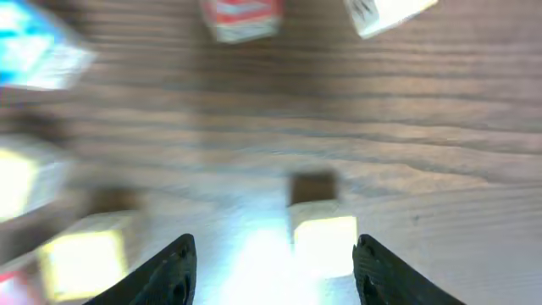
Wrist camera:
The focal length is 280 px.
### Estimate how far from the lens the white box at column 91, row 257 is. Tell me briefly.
Somewhere near 13.4 cm.

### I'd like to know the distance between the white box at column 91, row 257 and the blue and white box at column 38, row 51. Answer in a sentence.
My estimate is 9.8 cm.

